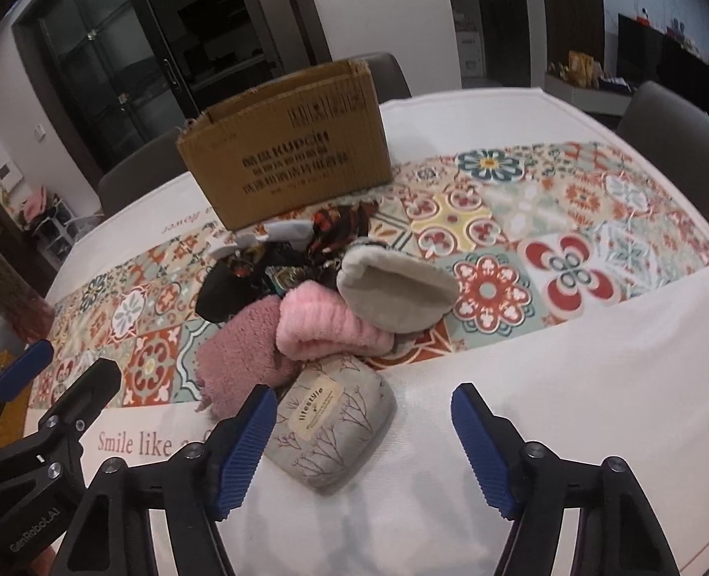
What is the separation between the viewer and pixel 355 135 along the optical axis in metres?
0.313

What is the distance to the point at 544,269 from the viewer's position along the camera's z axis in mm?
244

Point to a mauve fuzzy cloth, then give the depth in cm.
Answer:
[240,351], 22.3 cm

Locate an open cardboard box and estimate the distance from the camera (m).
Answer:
(289, 162), 0.327 m

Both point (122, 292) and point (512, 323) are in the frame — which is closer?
point (512, 323)

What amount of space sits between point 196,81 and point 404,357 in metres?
3.764

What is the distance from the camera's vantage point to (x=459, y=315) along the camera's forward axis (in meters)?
0.239

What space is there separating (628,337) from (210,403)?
35.6 centimetres

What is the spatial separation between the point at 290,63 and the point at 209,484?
67.48 inches

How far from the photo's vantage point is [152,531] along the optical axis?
6.67 inches

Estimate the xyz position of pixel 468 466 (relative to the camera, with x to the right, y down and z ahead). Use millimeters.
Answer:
(75, 117, 169)

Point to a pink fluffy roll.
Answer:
(324, 325)

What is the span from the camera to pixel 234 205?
0.359 metres

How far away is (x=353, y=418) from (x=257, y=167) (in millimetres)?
286

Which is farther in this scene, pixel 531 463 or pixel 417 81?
pixel 417 81

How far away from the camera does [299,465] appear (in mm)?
172

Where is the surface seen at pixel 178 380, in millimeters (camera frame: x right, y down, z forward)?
(-180, 91, 267)

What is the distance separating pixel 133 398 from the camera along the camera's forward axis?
26.6 centimetres

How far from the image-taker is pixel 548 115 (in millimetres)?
440

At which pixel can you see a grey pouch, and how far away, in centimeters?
[333, 426], 18.2 centimeters
